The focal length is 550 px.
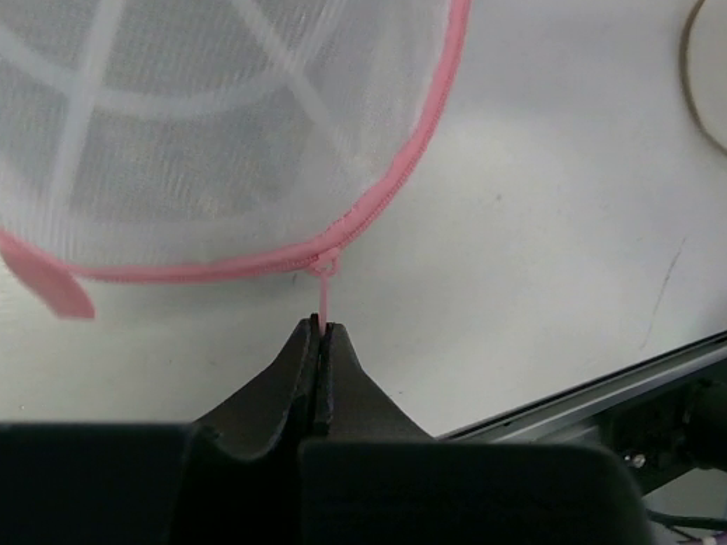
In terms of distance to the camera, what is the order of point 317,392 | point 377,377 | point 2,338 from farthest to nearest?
point 377,377 > point 2,338 > point 317,392

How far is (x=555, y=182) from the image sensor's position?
37.3cm

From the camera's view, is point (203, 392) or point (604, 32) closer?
point (203, 392)

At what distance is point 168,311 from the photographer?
257 millimetres

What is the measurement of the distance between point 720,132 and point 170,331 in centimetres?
44.1

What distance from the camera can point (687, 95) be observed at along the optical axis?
1.435 ft

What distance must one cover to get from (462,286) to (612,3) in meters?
0.24

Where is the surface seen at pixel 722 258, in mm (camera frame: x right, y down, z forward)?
(300, -12, 464)

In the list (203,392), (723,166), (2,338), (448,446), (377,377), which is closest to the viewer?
(448,446)

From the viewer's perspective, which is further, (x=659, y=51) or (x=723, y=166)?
(x=723, y=166)

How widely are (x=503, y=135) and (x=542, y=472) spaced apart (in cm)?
34.3

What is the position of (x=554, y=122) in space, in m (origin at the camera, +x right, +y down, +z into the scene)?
(0.129, -0.101, 0.372)

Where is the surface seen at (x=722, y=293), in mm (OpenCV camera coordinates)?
(301, 18, 465)

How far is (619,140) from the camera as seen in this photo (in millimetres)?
403

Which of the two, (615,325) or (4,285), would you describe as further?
(615,325)

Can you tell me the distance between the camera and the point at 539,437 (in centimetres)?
36.4

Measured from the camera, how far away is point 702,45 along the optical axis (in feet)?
1.42

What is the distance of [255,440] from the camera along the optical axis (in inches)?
2.79

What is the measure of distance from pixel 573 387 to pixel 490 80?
21.5 centimetres

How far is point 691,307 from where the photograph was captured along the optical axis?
44.6 cm

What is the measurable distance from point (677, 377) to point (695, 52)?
253 mm

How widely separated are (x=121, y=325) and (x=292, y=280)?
86mm

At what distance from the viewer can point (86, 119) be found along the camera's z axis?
241 millimetres
